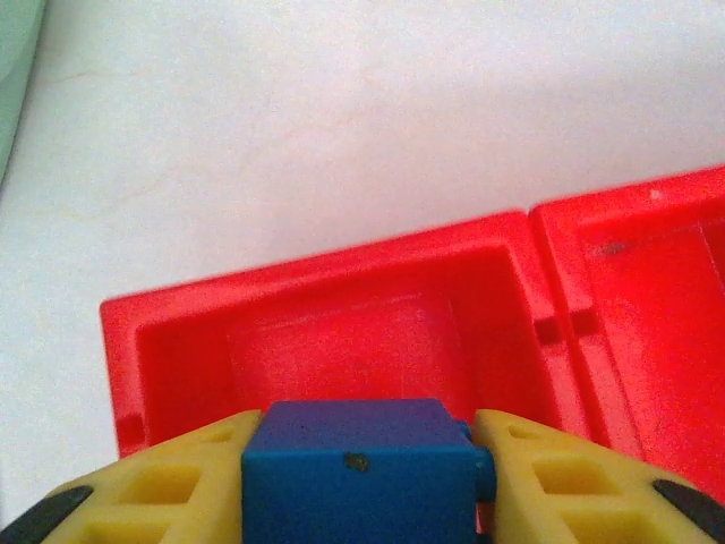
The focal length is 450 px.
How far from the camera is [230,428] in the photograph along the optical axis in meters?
0.083

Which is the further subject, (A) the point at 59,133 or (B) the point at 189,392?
(A) the point at 59,133

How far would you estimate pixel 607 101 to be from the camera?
0.211 meters

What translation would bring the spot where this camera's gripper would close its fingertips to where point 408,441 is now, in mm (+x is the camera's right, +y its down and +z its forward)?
(6, -8, -22)

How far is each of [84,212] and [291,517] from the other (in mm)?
188

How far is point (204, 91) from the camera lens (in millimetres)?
211

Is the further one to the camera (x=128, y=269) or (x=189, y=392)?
(x=128, y=269)

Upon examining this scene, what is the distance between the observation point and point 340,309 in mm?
191

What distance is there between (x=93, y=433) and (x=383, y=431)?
0.166m

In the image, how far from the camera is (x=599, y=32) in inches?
8.51

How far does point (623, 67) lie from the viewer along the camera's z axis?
0.214 meters

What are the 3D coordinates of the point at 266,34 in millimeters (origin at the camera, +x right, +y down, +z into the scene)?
(-47, -115, 216)

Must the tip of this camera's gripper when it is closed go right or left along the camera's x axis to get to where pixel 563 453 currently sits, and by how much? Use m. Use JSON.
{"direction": "right", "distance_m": 0.031}

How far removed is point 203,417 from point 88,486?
0.080 m

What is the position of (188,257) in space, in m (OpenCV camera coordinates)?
(-0.078, -0.006, 0.199)

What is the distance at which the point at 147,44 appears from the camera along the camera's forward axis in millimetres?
215

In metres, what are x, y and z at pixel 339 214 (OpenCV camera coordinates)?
(-0.011, -0.026, 0.202)

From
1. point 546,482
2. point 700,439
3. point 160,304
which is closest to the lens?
point 546,482

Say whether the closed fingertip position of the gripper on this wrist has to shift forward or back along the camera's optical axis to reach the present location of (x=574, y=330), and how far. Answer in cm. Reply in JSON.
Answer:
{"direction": "forward", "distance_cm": 2.3}

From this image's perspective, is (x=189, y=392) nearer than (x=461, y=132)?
Yes

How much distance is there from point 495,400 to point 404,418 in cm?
10.0

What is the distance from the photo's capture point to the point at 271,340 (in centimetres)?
19.0

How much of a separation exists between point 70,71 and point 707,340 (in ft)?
1.039

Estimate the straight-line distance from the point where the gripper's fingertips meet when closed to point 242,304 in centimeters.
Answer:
5.3

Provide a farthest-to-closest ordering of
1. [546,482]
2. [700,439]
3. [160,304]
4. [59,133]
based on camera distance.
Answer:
[59,133], [700,439], [160,304], [546,482]

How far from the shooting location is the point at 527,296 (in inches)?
4.74
